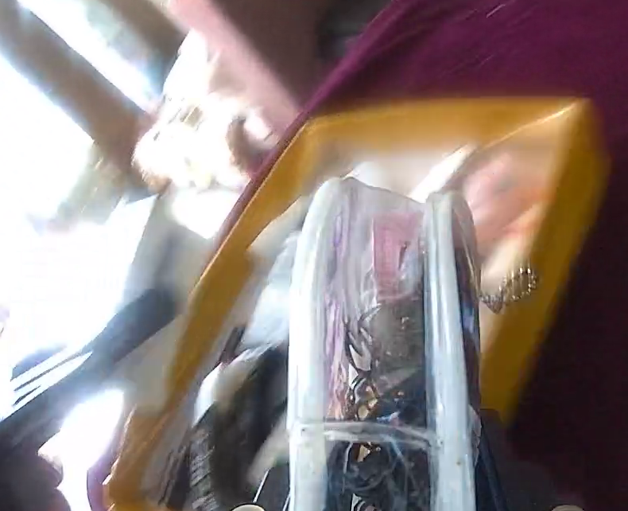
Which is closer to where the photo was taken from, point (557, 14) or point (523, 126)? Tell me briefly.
point (523, 126)
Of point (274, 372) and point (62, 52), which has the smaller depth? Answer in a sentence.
It's point (274, 372).
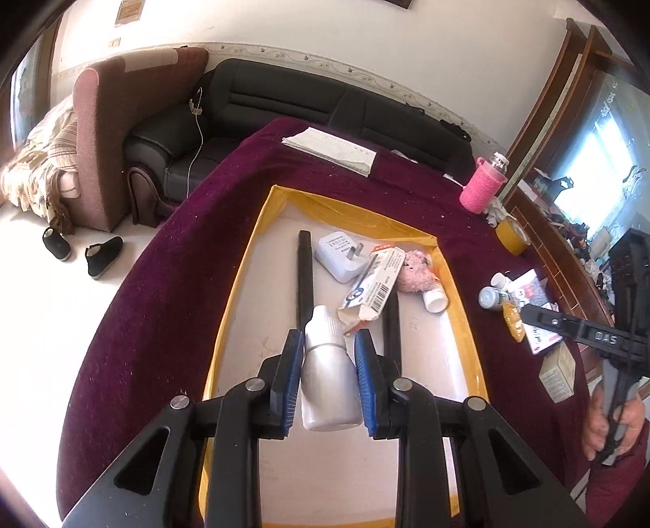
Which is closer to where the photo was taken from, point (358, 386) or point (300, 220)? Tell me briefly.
point (358, 386)
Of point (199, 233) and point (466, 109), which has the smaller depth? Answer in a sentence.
It's point (199, 233).
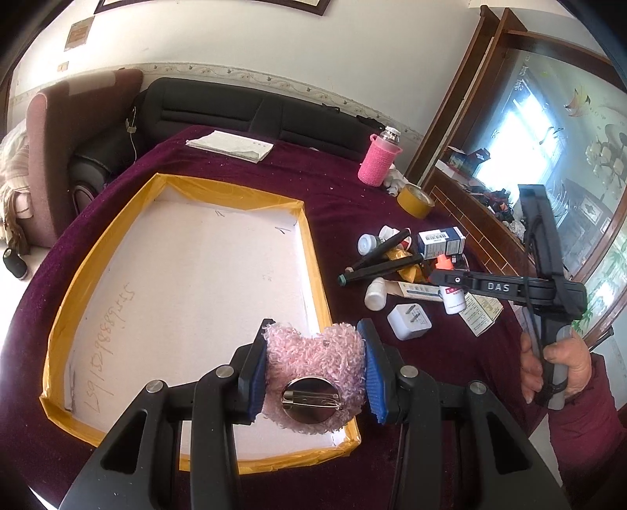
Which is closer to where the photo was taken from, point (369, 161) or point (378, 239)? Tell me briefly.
point (378, 239)
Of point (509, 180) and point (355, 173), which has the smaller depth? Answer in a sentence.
It's point (355, 173).
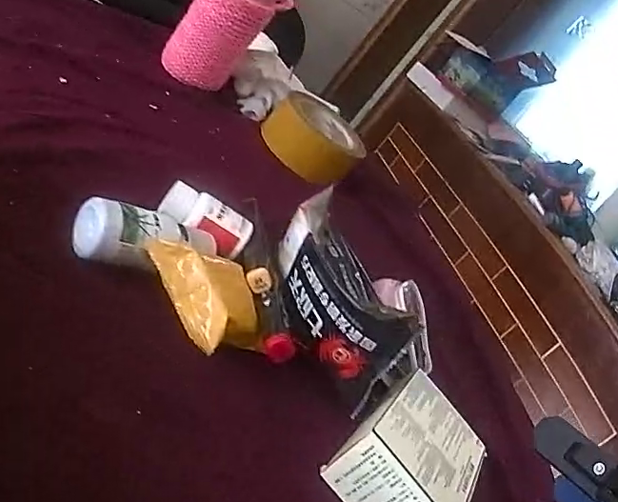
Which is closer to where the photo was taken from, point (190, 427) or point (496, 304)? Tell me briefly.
point (190, 427)
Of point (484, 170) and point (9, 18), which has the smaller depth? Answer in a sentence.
It's point (9, 18).
